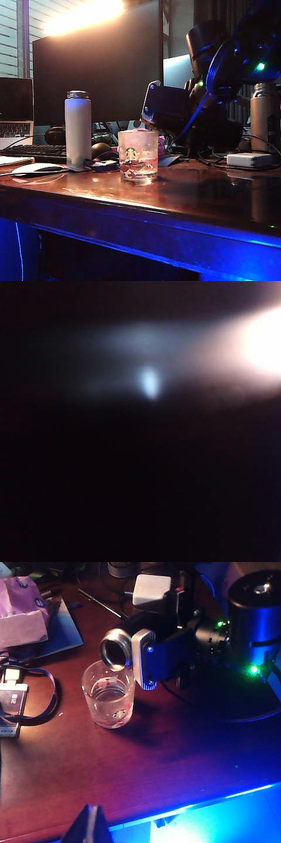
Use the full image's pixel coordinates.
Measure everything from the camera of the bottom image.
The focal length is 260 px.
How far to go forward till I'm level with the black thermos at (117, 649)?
25.6 cm
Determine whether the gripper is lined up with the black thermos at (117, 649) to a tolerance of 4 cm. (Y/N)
Y
